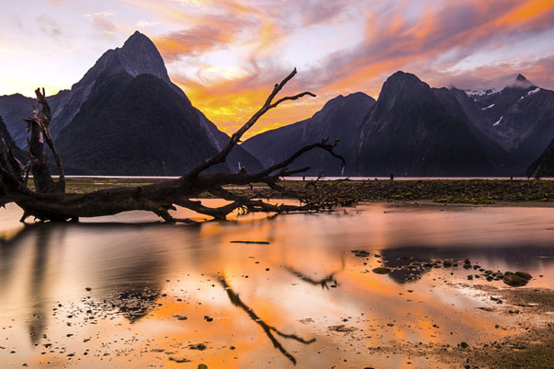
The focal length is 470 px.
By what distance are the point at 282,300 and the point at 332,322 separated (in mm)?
1823

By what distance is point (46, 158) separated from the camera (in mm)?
26909

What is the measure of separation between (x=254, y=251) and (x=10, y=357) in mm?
10483

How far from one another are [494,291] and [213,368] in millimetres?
7378

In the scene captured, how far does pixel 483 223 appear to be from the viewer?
2690cm

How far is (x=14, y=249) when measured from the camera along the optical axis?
1755cm

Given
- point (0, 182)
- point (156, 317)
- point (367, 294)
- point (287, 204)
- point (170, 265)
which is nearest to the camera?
point (156, 317)

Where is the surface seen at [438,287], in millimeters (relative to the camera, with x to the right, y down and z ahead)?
(3774, 2388, 11373)

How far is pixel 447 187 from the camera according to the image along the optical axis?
209ft

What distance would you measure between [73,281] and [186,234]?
380 inches

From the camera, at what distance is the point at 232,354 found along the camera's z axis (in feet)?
23.0

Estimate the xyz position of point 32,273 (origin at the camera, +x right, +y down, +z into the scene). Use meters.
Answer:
(-6.98, 2.52, 13.22)

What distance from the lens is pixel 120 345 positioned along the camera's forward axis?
736 cm

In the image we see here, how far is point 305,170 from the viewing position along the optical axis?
25862 millimetres

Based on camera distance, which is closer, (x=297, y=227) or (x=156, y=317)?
(x=156, y=317)

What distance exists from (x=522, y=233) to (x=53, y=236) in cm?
2164

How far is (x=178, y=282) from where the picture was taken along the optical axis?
1209cm

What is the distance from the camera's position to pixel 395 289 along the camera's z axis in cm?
1122

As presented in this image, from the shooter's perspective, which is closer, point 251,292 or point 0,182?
point 251,292

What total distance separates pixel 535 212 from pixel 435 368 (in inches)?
1236

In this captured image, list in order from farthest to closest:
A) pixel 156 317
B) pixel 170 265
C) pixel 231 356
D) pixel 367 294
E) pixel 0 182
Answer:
pixel 0 182 > pixel 170 265 > pixel 367 294 > pixel 156 317 > pixel 231 356

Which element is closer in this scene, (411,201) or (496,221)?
(496,221)

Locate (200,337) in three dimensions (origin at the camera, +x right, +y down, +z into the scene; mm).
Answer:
(-1272, 2483, 7831)
